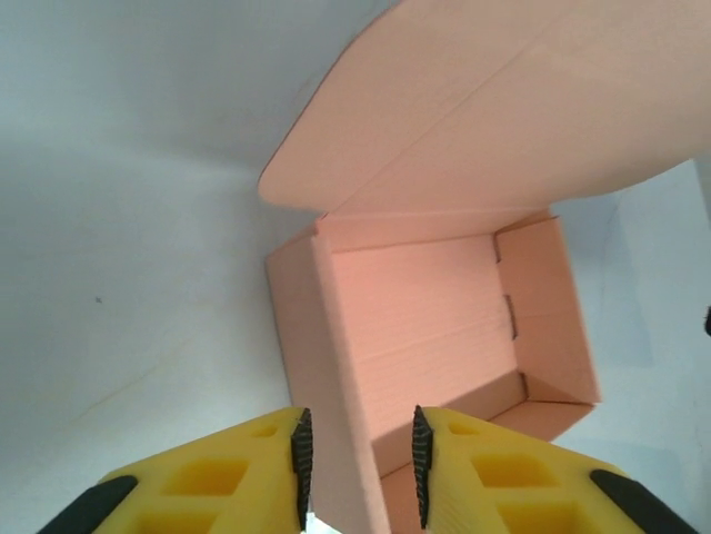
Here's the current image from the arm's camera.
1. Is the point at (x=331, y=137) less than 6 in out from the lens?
yes
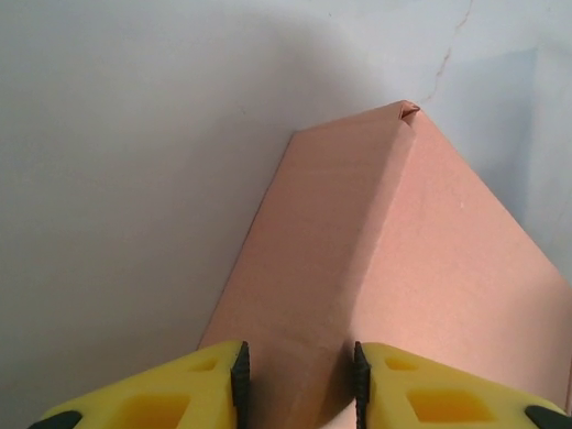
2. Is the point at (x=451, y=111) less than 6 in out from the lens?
no
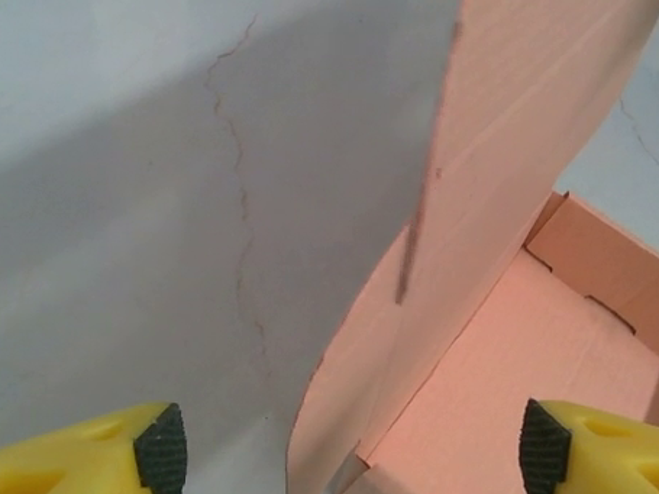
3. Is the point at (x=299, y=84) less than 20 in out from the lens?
yes
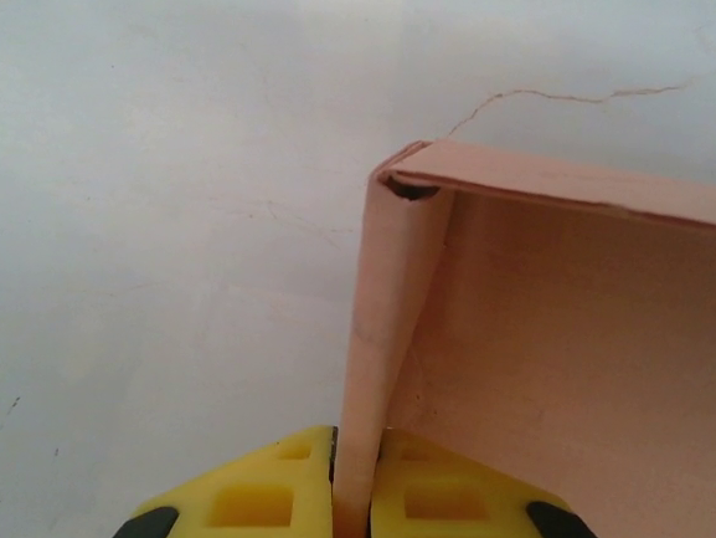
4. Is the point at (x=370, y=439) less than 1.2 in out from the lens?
no
